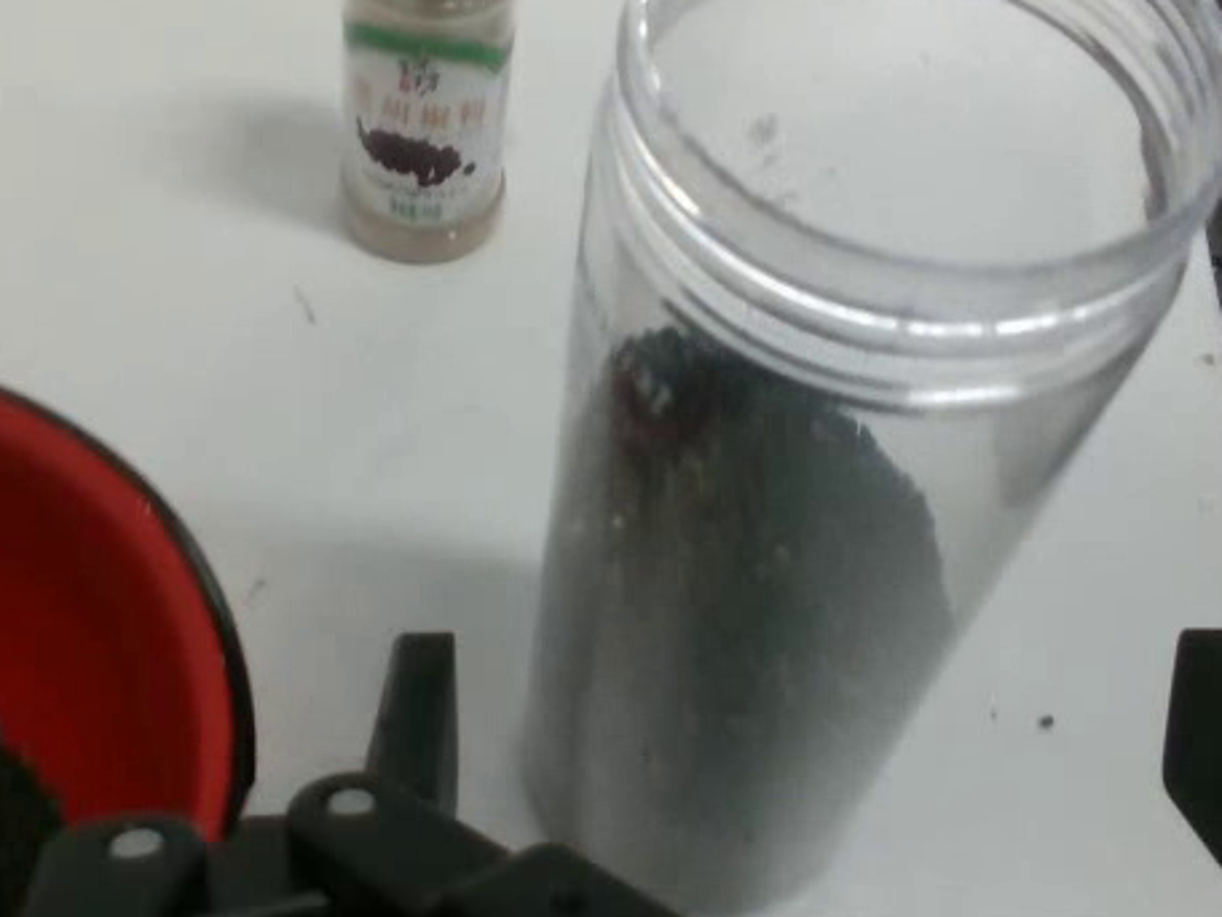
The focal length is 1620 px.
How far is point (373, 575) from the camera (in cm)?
32.6
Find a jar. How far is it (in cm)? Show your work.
Position in the image: (920, 121)
Edges: (579, 256), (1053, 475)
Size in the image = √((1053 - 579)² + (475 - 256)²) = 522 px
Actual size ≈ 5.8 cm
Depth = focal length × actual size / size in the image = 1620 × 5.8 / 522 = 18.0 cm
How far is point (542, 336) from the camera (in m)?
0.36
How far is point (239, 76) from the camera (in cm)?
39.7
